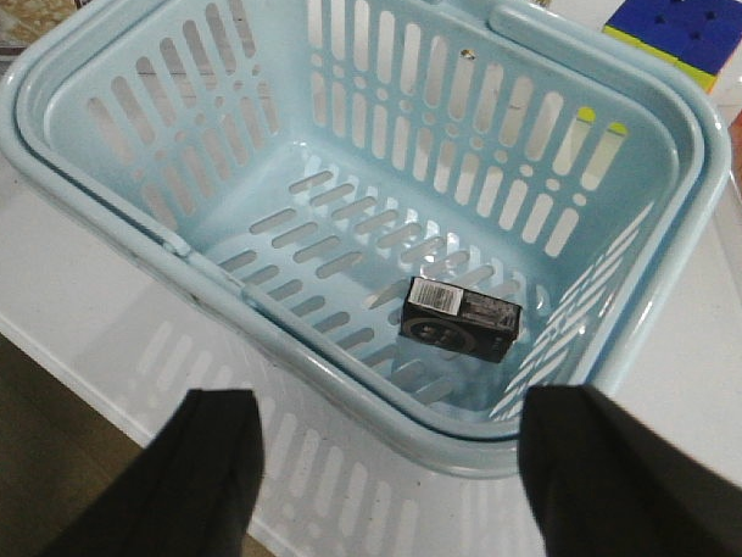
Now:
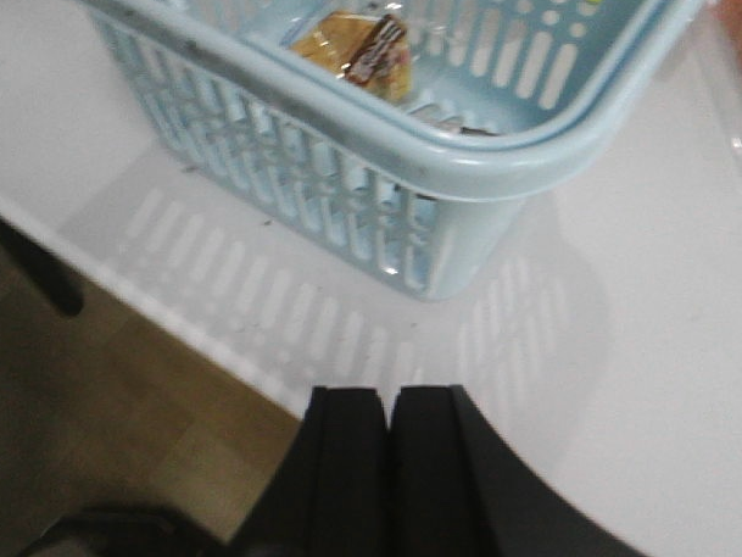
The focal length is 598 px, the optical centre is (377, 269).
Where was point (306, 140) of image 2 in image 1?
hidden
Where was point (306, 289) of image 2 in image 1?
[312, 437]
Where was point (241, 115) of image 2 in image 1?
hidden
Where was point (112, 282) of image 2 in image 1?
[122, 423]
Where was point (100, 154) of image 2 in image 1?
[115, 280]
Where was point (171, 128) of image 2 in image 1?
hidden
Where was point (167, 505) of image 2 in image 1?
hidden
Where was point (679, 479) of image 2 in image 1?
out of view
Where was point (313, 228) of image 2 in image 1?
hidden
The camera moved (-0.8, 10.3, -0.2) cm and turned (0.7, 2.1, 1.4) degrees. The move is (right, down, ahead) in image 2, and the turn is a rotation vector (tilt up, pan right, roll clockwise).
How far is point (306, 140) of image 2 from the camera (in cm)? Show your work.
Same point in image 1: hidden, so can't triangulate
Depth ≈ 27.7 cm
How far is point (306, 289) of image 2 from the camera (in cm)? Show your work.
Same point in image 1: (312, 437)
Lens distortion: small
Without the rotation = (312, 437) rotated by (-0.7, -2.1, -1.4) degrees = (294, 448)
Parallax in y = 448 - 289 = 159 px
Pixels from centre = 448 - 269 = 179 px
Depth = (focal length × move down - pixels from centre × move ahead) / parallax = (598 × 10.3 - 179 × (-0.2)) / 159 = (6159.4 - (-35.8)) / 159 = 6195.2 / 159 = 39.0 cm
